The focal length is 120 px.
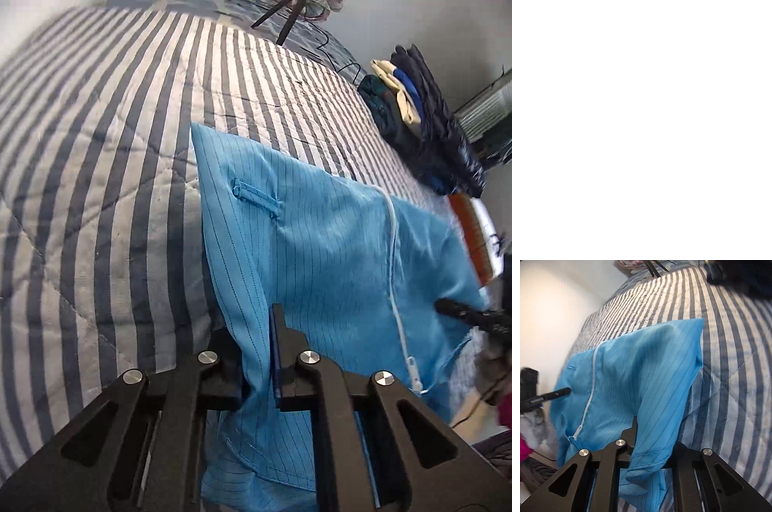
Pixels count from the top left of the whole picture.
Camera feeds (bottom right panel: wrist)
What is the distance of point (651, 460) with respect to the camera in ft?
0.201

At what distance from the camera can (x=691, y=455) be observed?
6.4cm

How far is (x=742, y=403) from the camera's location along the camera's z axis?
9.6cm

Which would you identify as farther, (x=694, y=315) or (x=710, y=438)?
(x=694, y=315)

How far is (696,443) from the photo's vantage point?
0.110 meters

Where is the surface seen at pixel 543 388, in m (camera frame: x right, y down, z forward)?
(-0.450, 0.004, 0.383)

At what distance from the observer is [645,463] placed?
6.2 centimetres

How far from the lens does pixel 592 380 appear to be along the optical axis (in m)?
0.165

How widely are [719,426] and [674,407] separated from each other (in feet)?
0.234

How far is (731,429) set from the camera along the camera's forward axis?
0.095 m

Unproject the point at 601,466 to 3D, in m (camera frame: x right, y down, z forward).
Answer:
(-0.025, 0.045, 0.053)

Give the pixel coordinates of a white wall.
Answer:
[541,318]

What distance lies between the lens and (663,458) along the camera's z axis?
0.061 meters

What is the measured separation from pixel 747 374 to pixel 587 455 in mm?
168

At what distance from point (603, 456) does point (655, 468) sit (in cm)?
3.3

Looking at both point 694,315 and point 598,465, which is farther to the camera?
point 694,315

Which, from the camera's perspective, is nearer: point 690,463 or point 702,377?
point 690,463
